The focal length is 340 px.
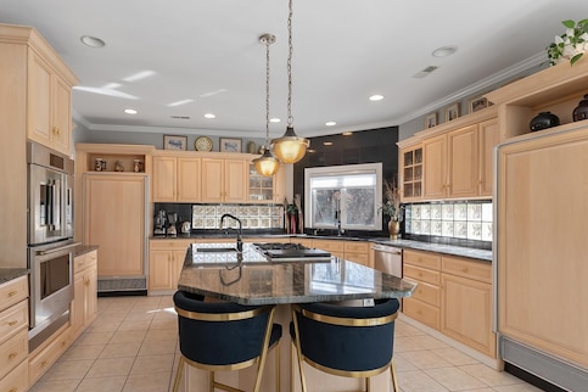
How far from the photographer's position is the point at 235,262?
93.3 inches

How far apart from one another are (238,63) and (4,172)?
212cm

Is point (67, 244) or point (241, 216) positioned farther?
point (241, 216)

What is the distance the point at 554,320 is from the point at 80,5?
12.6ft

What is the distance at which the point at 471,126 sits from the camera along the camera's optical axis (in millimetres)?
3643

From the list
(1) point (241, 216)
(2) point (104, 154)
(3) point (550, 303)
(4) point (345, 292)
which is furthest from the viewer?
(1) point (241, 216)

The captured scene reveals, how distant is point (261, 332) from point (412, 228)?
394 centimetres

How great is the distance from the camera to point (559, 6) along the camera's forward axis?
2565 millimetres

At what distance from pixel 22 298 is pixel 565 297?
3.51 m

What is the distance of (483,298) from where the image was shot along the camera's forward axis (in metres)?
3.01

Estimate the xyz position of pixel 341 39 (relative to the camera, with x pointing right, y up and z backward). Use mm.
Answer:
(365, 1256, -2893)

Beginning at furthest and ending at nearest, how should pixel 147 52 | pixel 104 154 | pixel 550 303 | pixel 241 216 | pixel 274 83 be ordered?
pixel 241 216, pixel 104 154, pixel 274 83, pixel 147 52, pixel 550 303

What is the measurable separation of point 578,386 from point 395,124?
3836mm

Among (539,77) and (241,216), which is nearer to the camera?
(539,77)

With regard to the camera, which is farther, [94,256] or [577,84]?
[94,256]

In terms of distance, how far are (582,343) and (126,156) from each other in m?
5.54

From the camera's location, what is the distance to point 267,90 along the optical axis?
3771 millimetres

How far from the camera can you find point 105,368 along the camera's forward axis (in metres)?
2.51

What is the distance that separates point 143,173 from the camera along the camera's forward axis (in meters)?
4.87

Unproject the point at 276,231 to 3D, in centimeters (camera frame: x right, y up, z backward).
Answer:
(-34, -67, -614)

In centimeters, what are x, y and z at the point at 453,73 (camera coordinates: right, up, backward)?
(156, 120, -366)

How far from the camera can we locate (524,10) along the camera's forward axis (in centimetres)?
258

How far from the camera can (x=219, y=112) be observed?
473 cm
